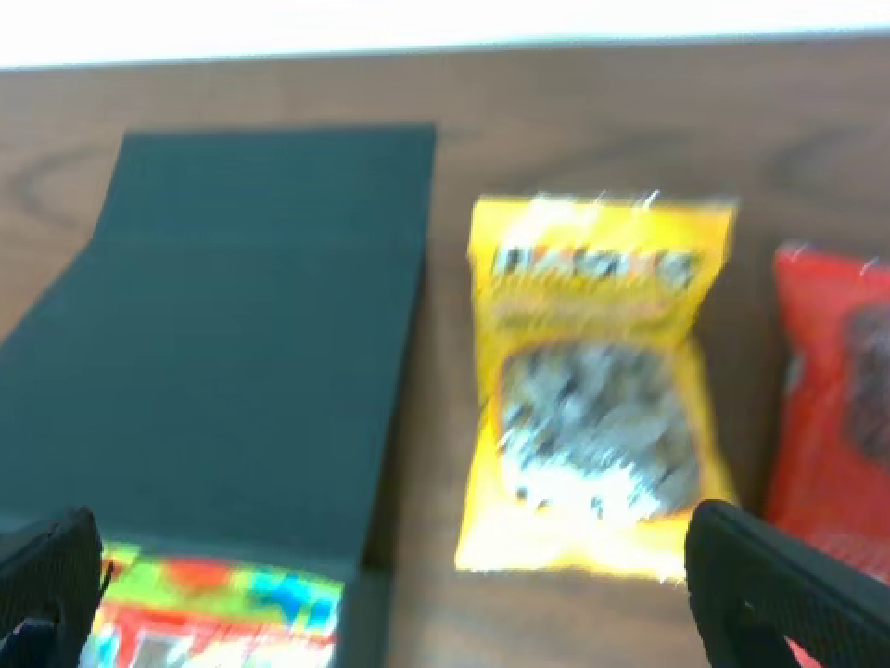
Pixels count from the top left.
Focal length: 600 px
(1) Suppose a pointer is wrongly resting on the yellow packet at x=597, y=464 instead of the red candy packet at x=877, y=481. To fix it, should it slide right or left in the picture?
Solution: right
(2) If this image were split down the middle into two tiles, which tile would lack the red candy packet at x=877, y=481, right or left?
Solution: left
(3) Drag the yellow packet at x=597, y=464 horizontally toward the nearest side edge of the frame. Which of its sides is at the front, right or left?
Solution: right
